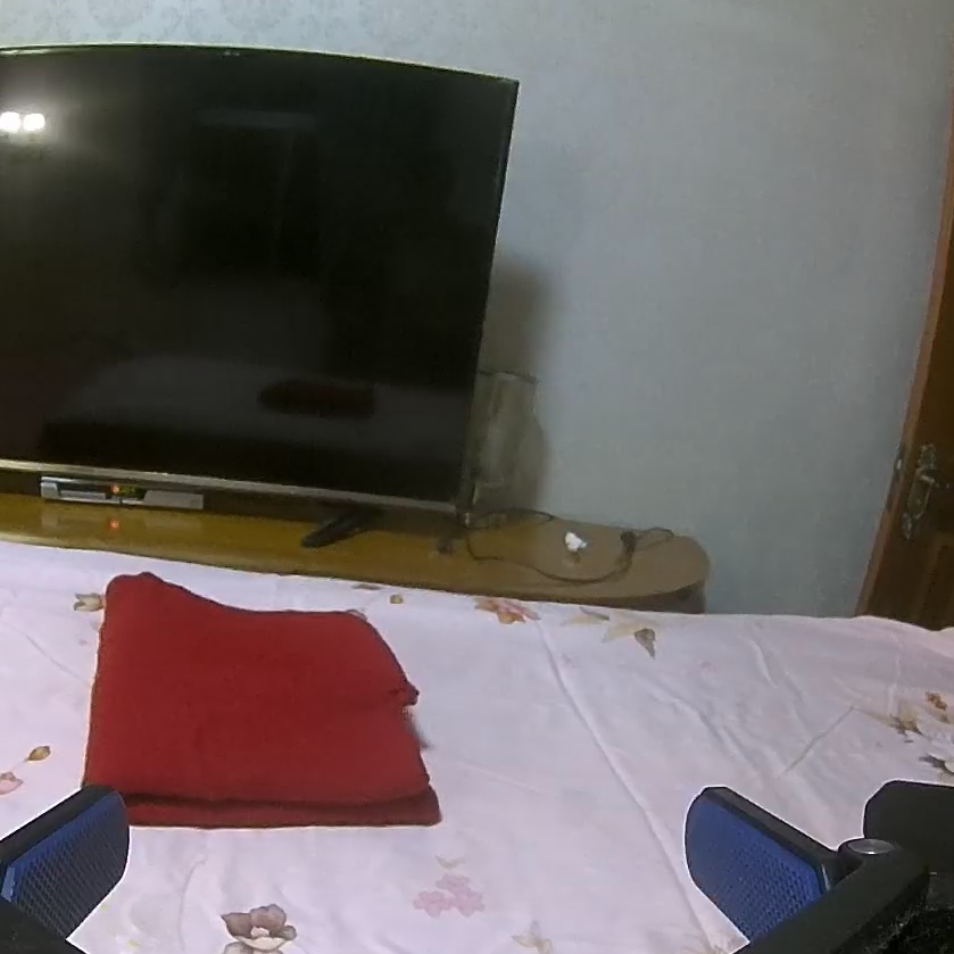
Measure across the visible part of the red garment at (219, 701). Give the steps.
Actual size ≈ 21.4 cm
Edges: (92, 697), (406, 708)
Size in the image = √((406 - 92)² + (708 - 697)²) = 314 px
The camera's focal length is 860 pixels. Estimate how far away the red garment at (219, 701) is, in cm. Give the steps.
Distance = focal length × actual size / size in the image = 860 × 21.4 / 314 = 58.6 cm
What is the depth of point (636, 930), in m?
0.451
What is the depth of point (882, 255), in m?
1.484
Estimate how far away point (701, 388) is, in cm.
156.8
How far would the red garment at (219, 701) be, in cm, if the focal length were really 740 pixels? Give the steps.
Distance = focal length × actual size / size in the image = 740 × 21.4 / 314 = 50.4 cm
